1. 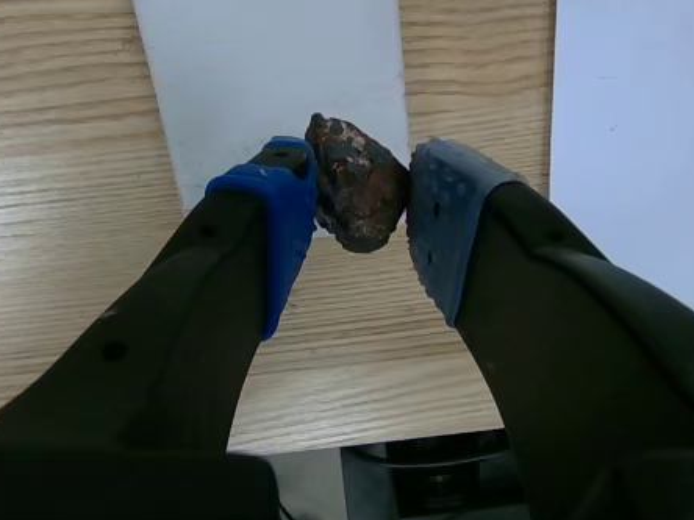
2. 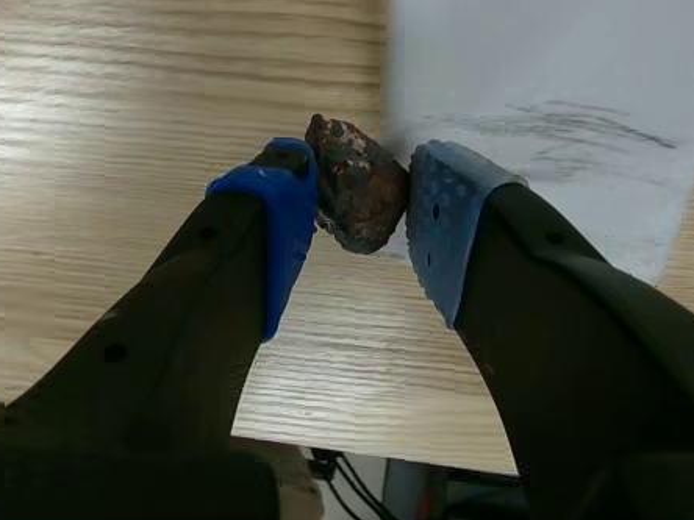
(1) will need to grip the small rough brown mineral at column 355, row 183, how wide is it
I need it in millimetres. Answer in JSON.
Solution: {"estimate_mm": 20}
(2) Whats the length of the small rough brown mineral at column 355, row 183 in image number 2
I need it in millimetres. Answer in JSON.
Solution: {"estimate_mm": 29}
